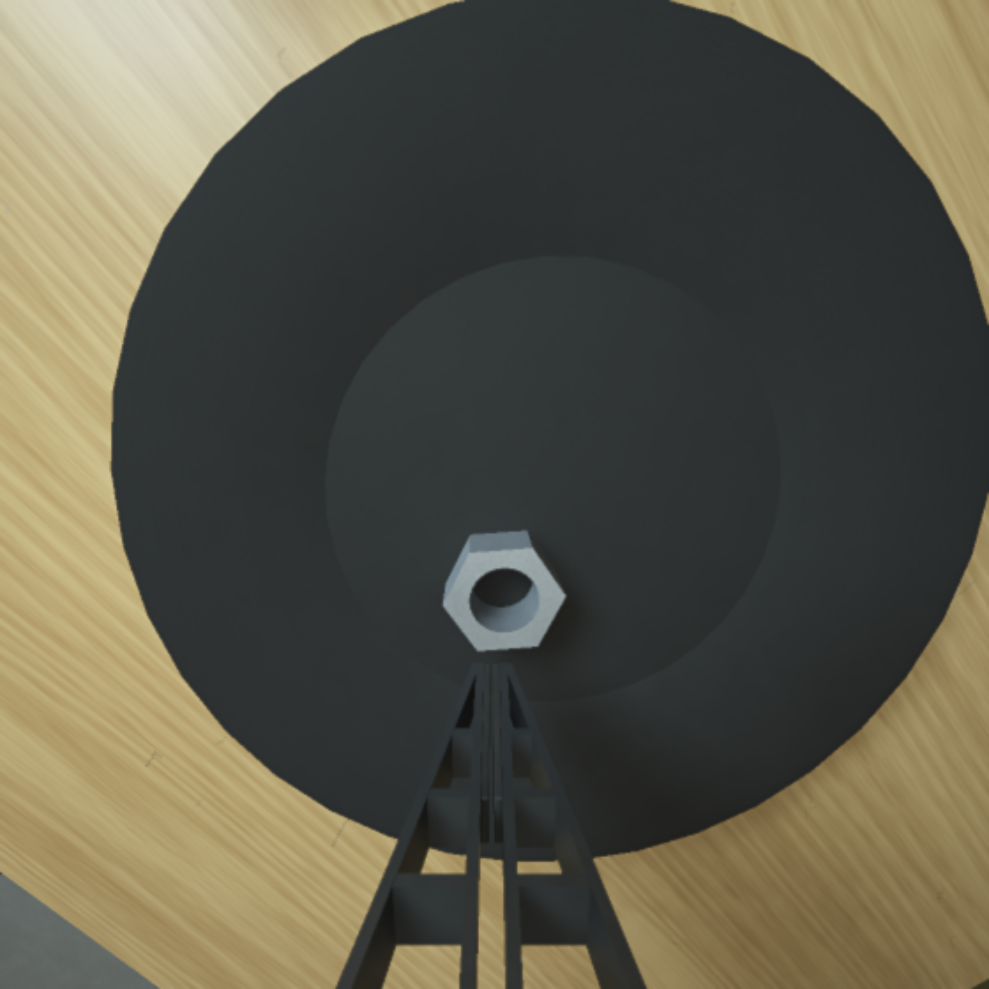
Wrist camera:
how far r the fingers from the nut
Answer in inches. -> 0.8 inches away.
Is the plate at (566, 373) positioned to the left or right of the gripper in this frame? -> Right, that's it.
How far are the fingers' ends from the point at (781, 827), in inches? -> I estimate 4.9 inches.
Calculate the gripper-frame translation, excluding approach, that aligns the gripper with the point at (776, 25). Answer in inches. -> 2.4 inches to the right and 5.5 inches up should do it.
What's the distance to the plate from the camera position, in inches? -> It's roughly 4.8 inches from the lens.
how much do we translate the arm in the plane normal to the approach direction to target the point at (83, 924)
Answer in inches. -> Roughly 5.2 inches to the left and 4.2 inches down.
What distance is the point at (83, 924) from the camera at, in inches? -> Depth: 6.4 inches.
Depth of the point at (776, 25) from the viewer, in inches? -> Roughly 4.4 inches.
